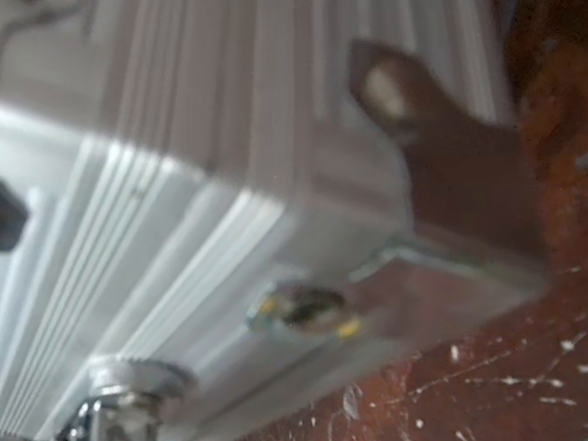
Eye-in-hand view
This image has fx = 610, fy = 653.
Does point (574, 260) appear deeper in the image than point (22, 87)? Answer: yes
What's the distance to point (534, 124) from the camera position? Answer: 15.9 cm
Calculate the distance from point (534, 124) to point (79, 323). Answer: 12.2 cm
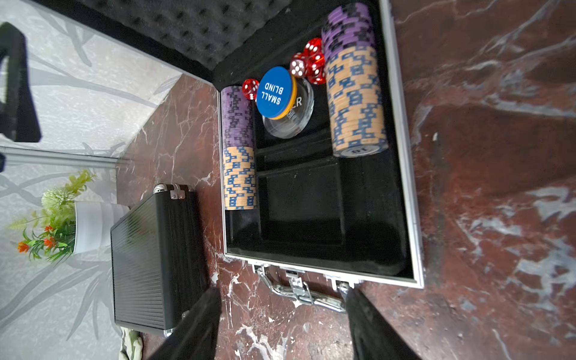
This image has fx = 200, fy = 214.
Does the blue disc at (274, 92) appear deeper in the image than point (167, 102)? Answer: no
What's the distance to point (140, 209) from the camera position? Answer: 35.1 cm
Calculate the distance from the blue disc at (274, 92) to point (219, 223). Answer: 20.2 cm
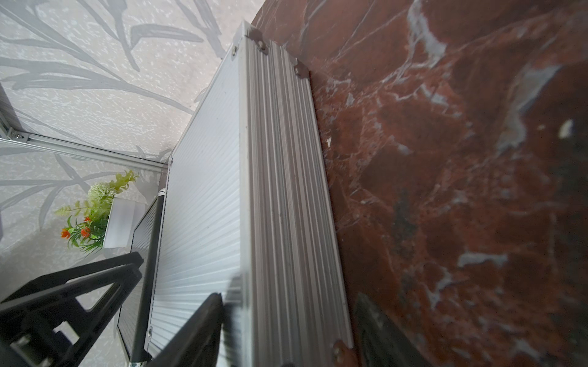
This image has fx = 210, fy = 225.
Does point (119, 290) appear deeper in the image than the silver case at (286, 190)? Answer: yes
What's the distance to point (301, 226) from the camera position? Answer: 11.0 cm
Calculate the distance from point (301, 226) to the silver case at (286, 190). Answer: 1.9 cm
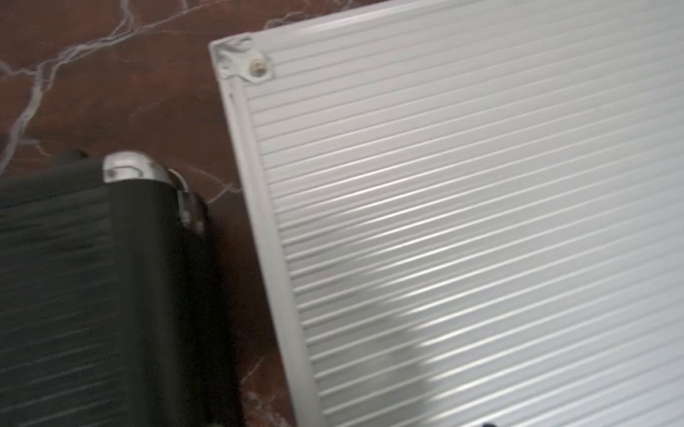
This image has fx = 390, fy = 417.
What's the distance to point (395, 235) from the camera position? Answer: 12.5 cm
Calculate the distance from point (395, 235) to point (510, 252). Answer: 3.8 cm
